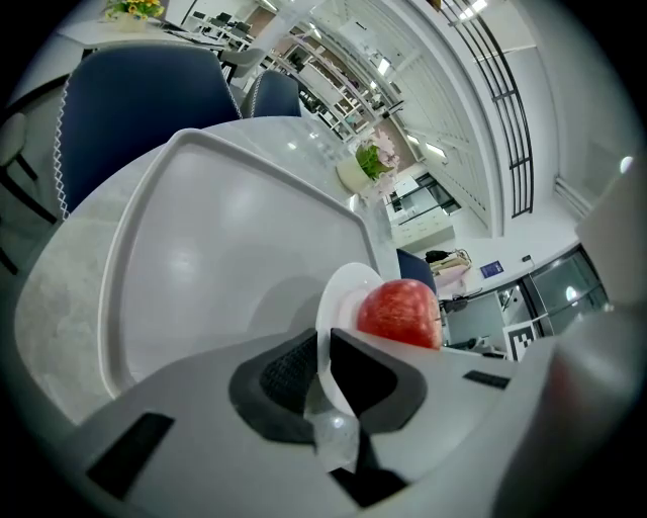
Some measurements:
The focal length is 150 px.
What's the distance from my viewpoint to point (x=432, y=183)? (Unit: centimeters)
About 521.7 centimeters.
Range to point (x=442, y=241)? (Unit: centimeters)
About 348.3 centimeters.
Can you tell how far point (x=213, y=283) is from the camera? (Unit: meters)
About 0.110 meters.
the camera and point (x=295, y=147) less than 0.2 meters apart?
No.
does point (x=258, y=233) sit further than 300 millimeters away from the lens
No.
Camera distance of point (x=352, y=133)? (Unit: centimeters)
About 195.5 centimeters.
